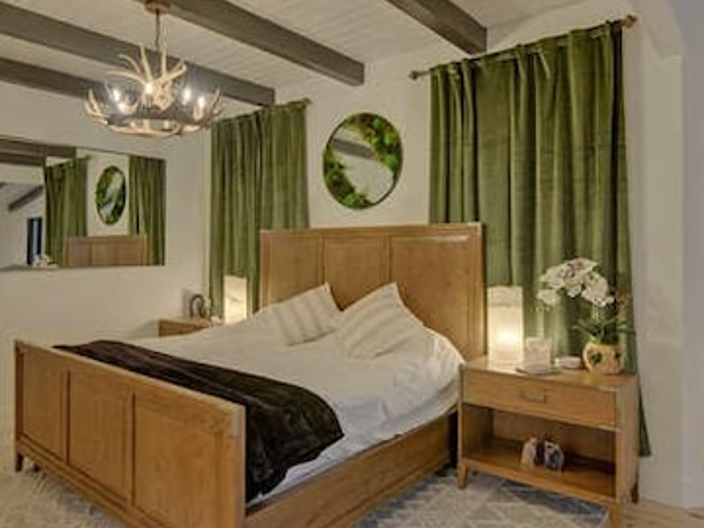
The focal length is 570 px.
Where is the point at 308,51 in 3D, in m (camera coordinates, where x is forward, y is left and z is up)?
(3.99, 0.32, 1.46)

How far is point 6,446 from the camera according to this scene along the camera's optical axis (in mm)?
3717

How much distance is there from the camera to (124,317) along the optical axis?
502 cm

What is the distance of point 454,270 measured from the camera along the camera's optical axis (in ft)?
12.8

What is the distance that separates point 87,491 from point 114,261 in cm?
263

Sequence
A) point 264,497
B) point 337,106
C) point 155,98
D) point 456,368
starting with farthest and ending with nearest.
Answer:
point 337,106
point 456,368
point 155,98
point 264,497

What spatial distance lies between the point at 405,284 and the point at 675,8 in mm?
2139

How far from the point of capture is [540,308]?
3591mm

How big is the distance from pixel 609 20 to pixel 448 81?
0.98 meters

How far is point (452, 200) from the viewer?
3980mm

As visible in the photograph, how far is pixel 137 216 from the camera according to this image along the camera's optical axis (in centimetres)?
507

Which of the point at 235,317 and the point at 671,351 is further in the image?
the point at 235,317

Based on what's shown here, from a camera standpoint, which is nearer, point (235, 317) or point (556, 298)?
point (556, 298)

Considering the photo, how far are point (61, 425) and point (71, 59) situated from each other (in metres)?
2.72

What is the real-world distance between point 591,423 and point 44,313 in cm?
403

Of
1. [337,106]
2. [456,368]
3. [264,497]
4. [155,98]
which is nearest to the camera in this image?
[264,497]

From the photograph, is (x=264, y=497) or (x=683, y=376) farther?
(x=683, y=376)

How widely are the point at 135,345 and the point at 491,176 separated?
249 centimetres

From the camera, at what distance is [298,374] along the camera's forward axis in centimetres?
297

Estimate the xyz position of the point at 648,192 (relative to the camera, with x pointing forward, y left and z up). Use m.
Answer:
(3.39, -1.64, 0.39)

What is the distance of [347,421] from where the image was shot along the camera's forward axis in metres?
2.65

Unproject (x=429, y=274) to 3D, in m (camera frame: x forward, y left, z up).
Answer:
(4.01, -0.51, -0.08)

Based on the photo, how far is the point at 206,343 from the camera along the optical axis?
3647mm
